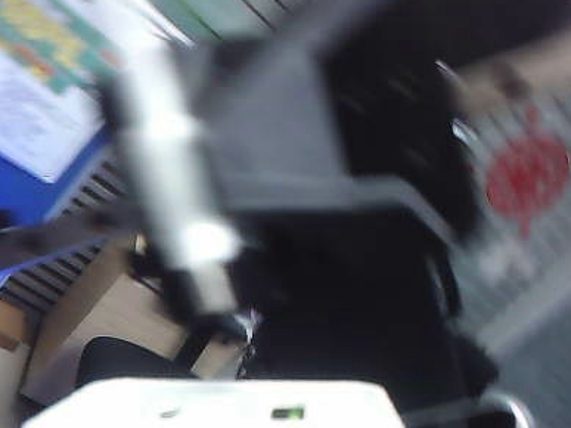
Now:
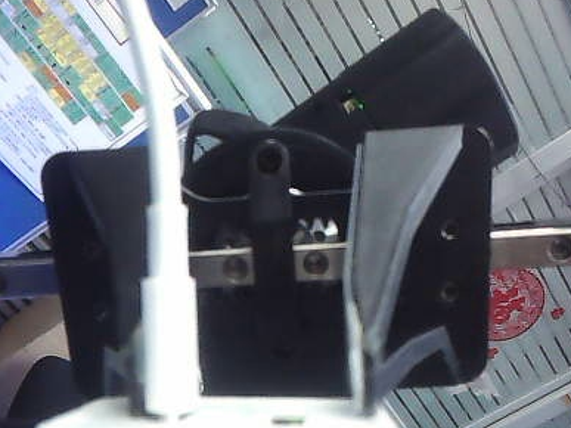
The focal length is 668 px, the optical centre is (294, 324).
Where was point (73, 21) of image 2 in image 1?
out of view
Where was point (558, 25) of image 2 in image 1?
out of view
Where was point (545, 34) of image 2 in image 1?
out of view
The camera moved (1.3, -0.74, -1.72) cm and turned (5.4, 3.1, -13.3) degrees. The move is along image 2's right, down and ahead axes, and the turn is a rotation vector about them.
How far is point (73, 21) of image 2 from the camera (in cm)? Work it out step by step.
Match in image 1: out of view, so can't triangulate
Depth by eye: about 70.4 cm
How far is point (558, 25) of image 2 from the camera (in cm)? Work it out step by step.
Match in image 1: out of view, so can't triangulate
Depth by eye: about 131.2 cm
